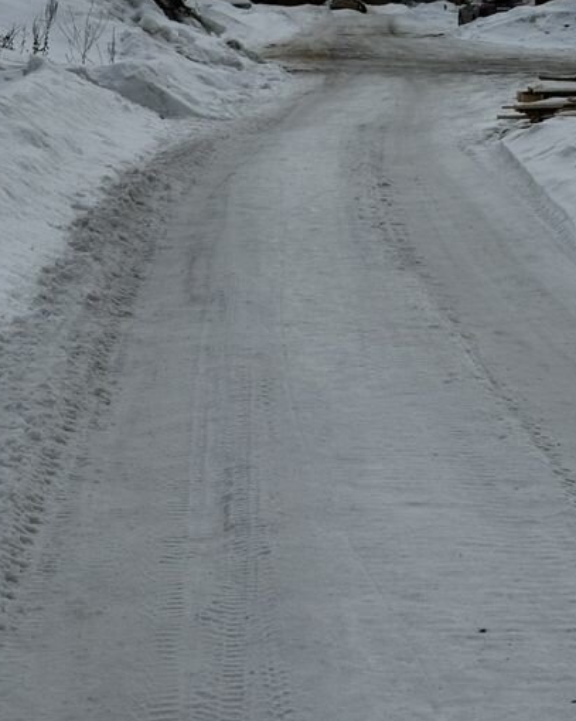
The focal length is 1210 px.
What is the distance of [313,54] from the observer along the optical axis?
108 ft

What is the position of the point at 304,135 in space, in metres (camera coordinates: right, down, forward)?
(0.22, -2.89, 15.44)

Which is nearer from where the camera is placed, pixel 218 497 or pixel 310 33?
pixel 218 497

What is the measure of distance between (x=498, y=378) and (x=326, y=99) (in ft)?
49.2

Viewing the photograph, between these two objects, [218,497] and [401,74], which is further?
[401,74]

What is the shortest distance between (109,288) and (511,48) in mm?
29166

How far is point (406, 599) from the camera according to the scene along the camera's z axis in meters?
3.97

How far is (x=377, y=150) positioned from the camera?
13986 millimetres

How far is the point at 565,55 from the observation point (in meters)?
30.8

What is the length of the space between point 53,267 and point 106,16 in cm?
1859

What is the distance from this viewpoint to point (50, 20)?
21.6 metres

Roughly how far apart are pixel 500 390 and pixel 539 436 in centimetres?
63

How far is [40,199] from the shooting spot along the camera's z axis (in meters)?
10.3

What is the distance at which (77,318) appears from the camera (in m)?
7.31

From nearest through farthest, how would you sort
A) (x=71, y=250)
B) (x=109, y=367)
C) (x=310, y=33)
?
(x=109, y=367) < (x=71, y=250) < (x=310, y=33)

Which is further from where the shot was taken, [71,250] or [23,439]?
[71,250]

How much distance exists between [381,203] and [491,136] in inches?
198

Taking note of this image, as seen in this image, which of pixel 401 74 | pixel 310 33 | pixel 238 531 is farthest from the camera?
pixel 310 33

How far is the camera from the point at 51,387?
6097mm

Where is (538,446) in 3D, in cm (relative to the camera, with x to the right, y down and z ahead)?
(109, 37, 523)

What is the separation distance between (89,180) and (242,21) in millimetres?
36835

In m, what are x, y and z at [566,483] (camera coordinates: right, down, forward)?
(1.12, 0.49, 4.85)

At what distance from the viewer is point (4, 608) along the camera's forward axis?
4042 millimetres
